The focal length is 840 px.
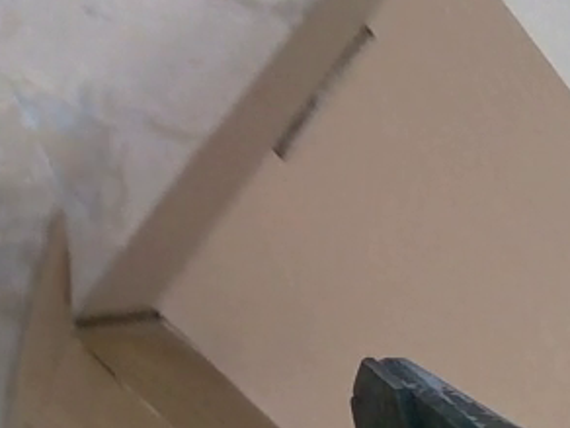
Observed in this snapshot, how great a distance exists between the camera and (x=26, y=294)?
0.838 ft

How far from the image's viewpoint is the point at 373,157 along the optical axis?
10.48 inches

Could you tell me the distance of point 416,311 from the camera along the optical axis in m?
0.267

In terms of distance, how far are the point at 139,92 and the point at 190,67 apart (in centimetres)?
2.4

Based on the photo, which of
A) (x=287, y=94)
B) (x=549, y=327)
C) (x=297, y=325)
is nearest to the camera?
(x=297, y=325)

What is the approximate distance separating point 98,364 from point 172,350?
4.2cm

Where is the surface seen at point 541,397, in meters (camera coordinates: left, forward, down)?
(-0.085, 0.295, 0.062)

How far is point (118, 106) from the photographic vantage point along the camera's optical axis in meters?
0.286

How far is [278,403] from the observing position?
0.756 ft

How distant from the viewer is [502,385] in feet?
0.934

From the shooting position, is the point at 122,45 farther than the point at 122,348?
Yes

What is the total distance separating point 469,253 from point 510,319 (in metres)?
0.028

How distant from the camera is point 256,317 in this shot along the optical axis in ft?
0.758

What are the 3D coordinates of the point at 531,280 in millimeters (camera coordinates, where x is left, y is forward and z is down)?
(-84, 302, 23)

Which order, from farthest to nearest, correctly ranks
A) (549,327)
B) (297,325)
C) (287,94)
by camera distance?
(549,327) → (287,94) → (297,325)

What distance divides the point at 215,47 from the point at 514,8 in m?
0.177

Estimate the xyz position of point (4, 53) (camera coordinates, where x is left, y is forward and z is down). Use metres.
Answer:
(0.091, 0.264, -0.052)

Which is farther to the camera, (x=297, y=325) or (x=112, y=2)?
(x=112, y=2)

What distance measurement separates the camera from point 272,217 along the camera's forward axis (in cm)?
23.9

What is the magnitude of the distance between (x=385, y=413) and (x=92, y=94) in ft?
0.576

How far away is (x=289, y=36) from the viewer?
336 mm

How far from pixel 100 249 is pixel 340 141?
8.6 centimetres
